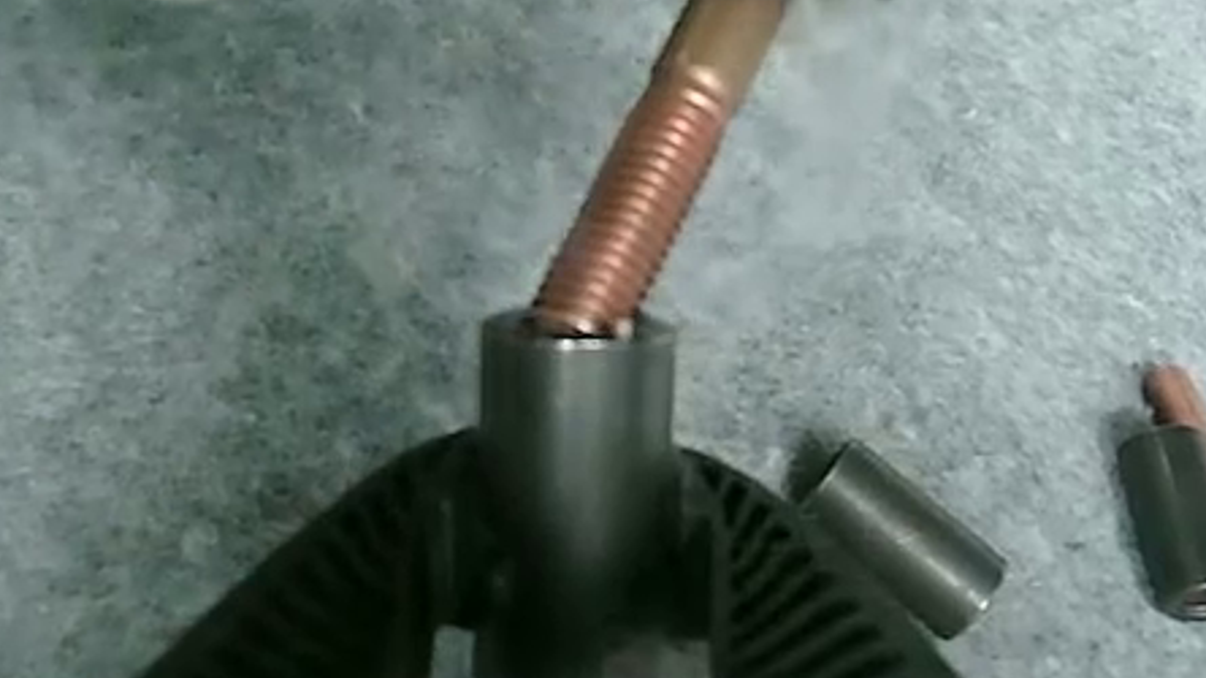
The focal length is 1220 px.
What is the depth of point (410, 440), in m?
0.197
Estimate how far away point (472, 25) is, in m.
0.260
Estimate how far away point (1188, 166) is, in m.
0.319
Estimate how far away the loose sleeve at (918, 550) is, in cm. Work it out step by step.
Physical size: about 4.0 cm
Opposite edges: (806, 446), (981, 608)
Size in pixels = sqrt((981 - 806)^2 + (608 - 446)^2) = 238 px
Distance from the camera = focal length * physical size / size in pixels = 1220 * 4.0 / 238 = 20.5 cm
